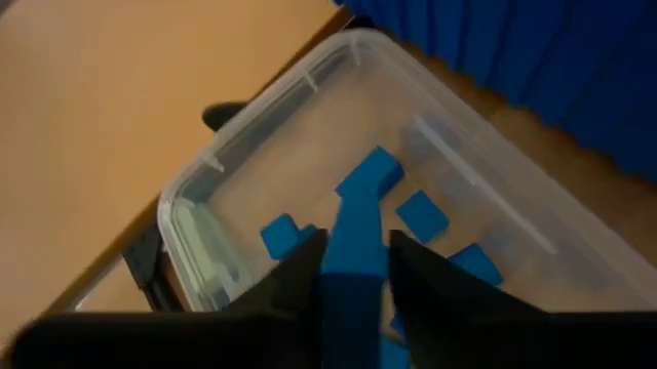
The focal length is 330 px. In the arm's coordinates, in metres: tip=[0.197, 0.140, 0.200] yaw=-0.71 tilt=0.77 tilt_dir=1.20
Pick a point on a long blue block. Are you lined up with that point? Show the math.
Long blue block: pixel (357, 251)
Spot straight below the gripper: (361, 245)
Gap right in the image ≈ 0.004 m
Gap up in the image ≈ -0.007 m
Image right, in the arm's axes = (cos(yaw), sin(yaw)) = (cos(-0.71), sin(-0.71)) = (0.758, -0.652)
Image up, in the arm's axes = (-sin(yaw), cos(yaw)) = (0.652, 0.758)
Move = gap right * image right + gap up * image up = 0.004 * (0.758, -0.652) + (-0.007) * (0.652, 0.758) = (-0.002, -0.008) m
Target = tip + move = (0.197, 0.140) + (-0.002, -0.008) = (0.195, 0.132) m
Length of the move = sqrt((-0.002)^2 + (-0.008)^2) = 0.008 m
Lined up (within 0.02 m)? 0.008 < 0.02, so yes
